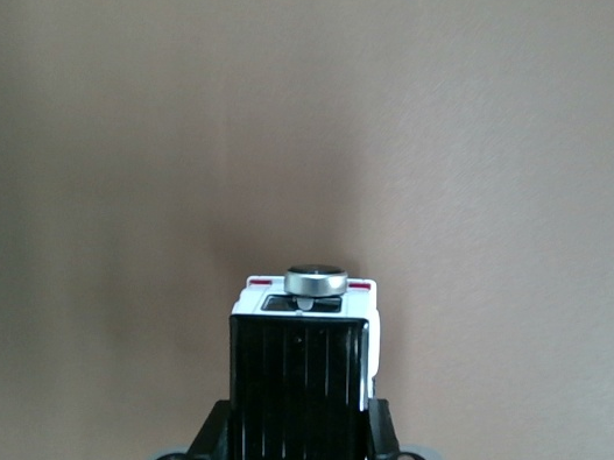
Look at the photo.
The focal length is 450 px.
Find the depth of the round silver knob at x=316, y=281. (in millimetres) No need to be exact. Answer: 139 millimeters
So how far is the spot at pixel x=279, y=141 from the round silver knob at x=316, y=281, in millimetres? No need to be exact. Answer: 73 millimeters
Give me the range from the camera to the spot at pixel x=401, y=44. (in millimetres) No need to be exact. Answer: 180 millimeters
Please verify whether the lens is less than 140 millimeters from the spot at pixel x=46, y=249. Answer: No
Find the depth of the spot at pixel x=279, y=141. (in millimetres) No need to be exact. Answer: 188 millimeters
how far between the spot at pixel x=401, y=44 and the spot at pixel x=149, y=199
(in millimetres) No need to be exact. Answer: 121 millimeters
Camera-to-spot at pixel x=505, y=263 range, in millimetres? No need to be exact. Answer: 183 millimeters
